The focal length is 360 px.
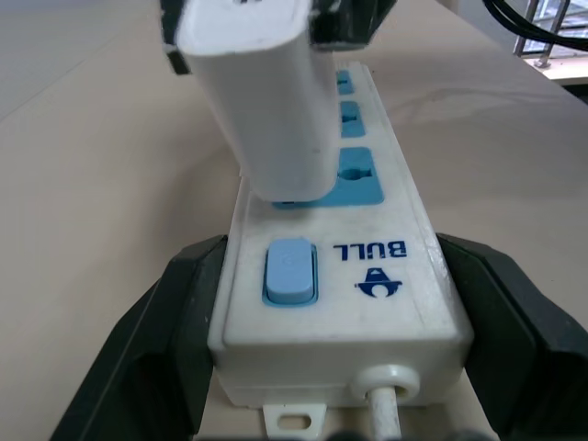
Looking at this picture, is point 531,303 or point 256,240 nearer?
point 531,303

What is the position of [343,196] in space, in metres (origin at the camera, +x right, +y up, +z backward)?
(0.015, 0.008, -0.109)

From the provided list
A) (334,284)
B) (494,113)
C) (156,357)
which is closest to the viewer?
(156,357)

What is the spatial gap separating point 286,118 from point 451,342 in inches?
2.22

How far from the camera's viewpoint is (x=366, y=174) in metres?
0.120

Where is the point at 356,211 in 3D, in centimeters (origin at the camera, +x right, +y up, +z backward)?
(1.8, 0.3, -10.4)

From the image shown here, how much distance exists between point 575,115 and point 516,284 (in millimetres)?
187

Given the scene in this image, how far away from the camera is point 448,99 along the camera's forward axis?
221 millimetres

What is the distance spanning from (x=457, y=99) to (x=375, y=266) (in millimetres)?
176

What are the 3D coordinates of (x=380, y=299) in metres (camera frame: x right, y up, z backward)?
(0.020, -0.018, -0.082)

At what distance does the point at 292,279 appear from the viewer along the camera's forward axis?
0.083 m

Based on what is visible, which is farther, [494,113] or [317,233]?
[494,113]

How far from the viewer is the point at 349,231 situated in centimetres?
9.8

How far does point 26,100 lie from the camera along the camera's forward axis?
0.852 ft

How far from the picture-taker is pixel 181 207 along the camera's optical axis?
0.514 feet

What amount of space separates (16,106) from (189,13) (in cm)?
26.2

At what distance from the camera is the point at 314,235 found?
3.86 inches

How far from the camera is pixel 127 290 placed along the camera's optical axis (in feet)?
0.401

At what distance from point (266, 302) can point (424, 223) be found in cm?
4.8

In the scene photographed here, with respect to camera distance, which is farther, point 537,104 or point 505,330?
point 537,104

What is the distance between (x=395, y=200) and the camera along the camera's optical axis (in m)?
0.107

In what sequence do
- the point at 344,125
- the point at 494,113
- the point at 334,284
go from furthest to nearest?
1. the point at 494,113
2. the point at 344,125
3. the point at 334,284

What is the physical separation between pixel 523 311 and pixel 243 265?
0.199 feet
